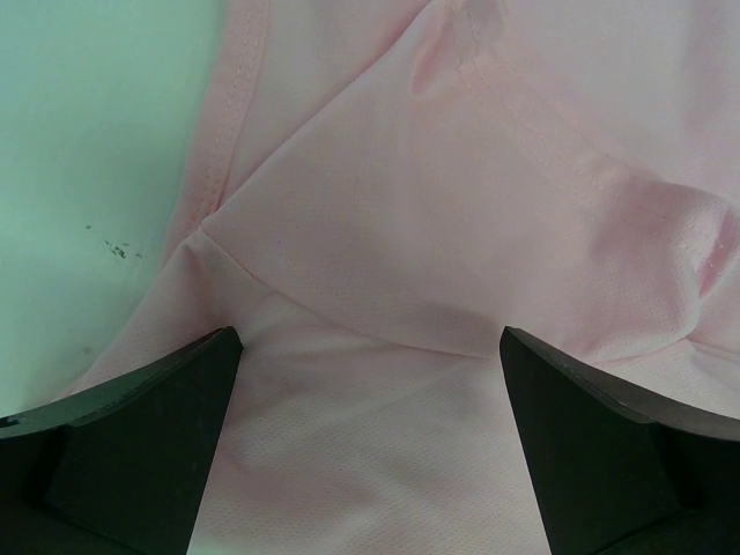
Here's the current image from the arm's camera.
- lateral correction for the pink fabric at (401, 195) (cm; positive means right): 1.1
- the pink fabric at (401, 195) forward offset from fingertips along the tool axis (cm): 3.8
